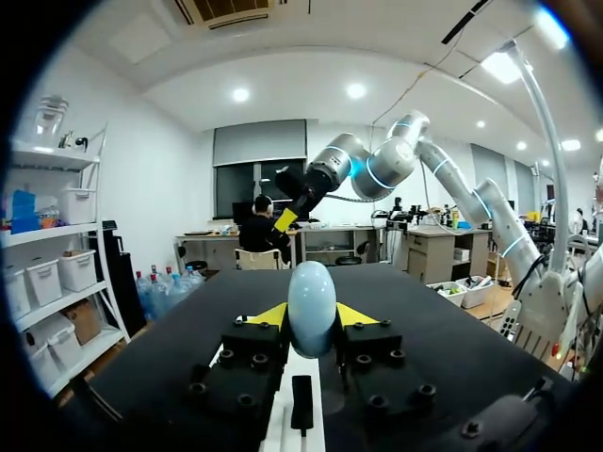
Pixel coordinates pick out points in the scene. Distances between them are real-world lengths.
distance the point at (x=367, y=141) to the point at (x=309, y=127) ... 0.98 m
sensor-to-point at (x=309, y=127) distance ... 2.91 m
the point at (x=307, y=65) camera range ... 1.47 m
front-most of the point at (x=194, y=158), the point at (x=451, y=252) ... The point at (x=451, y=252)
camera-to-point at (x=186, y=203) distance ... 2.58 m
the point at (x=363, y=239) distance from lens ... 2.73 m
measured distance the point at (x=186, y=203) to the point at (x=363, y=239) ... 2.69 m
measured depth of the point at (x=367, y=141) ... 2.93 m
